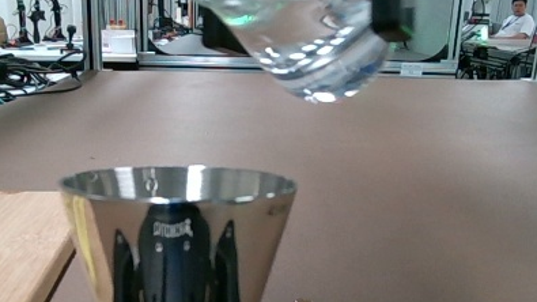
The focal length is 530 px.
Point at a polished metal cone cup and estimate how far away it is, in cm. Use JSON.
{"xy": [176, 242], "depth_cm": 9.8}
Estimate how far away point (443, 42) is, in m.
2.040
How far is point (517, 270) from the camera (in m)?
0.339
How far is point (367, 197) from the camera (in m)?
0.467
